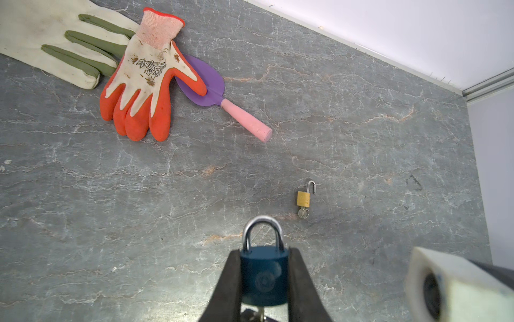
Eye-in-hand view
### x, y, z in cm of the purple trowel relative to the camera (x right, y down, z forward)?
(-8.7, -13.5, 33.1)

